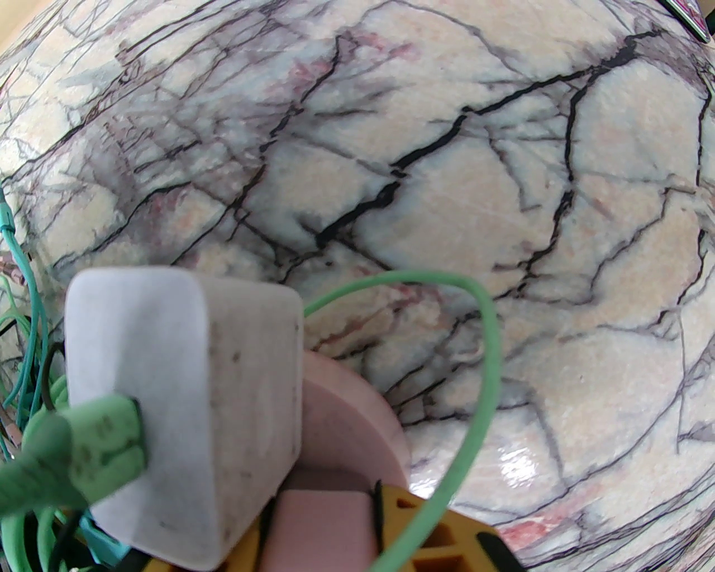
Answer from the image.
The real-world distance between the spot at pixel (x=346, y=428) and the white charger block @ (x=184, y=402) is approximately 2.5 inches.
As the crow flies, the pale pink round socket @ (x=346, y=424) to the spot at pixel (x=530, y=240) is 3.6 inches.
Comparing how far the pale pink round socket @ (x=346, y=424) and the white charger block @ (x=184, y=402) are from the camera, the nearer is the white charger block.
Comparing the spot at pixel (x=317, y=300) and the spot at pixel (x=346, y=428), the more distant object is the spot at pixel (x=317, y=300).
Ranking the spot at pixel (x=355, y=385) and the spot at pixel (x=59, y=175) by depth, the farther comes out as the spot at pixel (x=59, y=175).
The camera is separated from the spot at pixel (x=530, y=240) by 4.7 inches.
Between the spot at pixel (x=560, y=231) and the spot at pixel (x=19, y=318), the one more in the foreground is the spot at pixel (x=560, y=231).
